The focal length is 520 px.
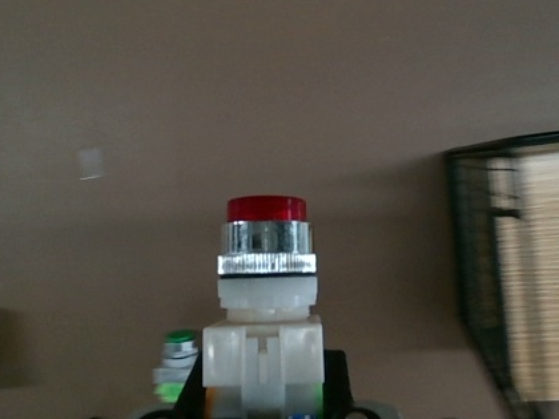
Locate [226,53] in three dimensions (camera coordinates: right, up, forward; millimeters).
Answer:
(-49, 147, 482)

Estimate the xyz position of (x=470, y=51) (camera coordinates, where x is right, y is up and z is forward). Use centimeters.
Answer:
(16.7, 13.9, 43.7)

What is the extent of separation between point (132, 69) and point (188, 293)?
225 mm

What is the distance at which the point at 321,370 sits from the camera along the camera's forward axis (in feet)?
0.43

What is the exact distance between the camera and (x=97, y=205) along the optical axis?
20.63 inches

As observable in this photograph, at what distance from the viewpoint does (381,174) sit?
46.3 cm

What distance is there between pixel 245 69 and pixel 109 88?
139mm

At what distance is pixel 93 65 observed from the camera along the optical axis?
51.0cm

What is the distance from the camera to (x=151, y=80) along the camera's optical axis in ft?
1.64

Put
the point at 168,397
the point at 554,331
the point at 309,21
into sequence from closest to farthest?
1. the point at 554,331
2. the point at 309,21
3. the point at 168,397

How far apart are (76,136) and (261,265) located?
1.437 feet

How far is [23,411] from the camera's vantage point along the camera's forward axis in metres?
0.56

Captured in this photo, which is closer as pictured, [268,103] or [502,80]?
[502,80]

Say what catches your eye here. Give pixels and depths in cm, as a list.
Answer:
- red button [266, 261]: 14.1 cm
- green-capped switch [175, 363]: 49.7 cm

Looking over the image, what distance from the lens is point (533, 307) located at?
29.7 cm

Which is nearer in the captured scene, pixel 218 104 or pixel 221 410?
pixel 221 410

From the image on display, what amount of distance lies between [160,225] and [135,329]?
0.358 ft

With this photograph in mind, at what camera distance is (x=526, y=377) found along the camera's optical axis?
0.989 ft
